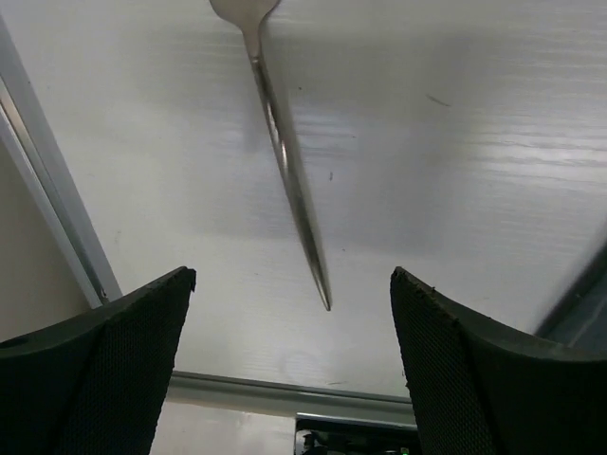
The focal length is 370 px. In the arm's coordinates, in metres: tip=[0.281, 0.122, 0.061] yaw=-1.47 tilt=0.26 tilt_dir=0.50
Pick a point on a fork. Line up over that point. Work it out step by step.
Fork: pixel (284, 161)
Going straight down, the gripper lands at: (302, 205)
Offset right in the picture ≈ -0.009 m
Offset up in the picture ≈ 0.024 m
Picture right, in the arm's axes = (cos(yaw), sin(yaw)) = (cos(-1.47), sin(-1.47)) = (0.101, -0.995)
Picture up, in the arm's axes = (-sin(yaw), cos(yaw)) = (0.995, 0.101)
Move = offset right × picture right + offset up × picture up = -0.009 × (0.101, -0.995) + 0.024 × (0.995, 0.101) = (0.023, 0.011) m
New position = tip + move = (0.281, 0.122) + (0.023, 0.011) = (0.304, 0.133) m
Length of the move = √(0.023² + 0.011²) = 0.025 m
Already lined up (within 0.02 m)? 0.025 ≥ 0.02, so no
